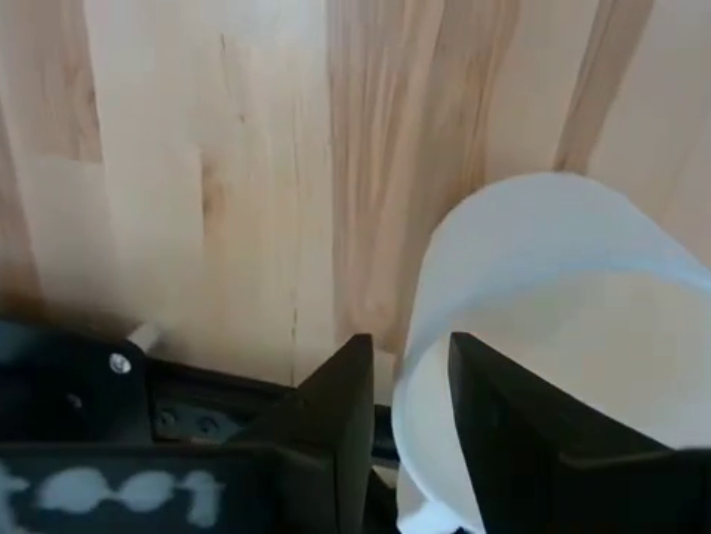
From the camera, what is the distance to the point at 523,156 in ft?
0.56

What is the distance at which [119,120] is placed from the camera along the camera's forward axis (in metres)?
0.19

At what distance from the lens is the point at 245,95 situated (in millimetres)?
180

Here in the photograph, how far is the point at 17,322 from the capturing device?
0.738ft

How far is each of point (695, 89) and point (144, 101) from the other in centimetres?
19.5

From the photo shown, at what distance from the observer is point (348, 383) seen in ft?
0.26

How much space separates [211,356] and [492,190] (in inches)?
6.17

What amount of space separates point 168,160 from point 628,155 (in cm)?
17.4

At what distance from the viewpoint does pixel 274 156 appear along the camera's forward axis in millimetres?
188

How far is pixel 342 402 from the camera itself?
0.07 metres

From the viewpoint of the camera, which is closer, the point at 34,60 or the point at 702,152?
the point at 702,152

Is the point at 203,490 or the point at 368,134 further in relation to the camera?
the point at 368,134

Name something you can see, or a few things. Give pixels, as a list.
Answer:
- white cup (591, 341)

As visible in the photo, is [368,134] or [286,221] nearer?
[368,134]

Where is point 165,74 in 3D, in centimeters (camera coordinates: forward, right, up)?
(18.3, -7.1, 7.2)

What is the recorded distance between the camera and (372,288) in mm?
205

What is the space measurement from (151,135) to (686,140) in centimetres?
19.6

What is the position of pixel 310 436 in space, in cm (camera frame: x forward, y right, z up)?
(6.2, -0.6, -2.2)
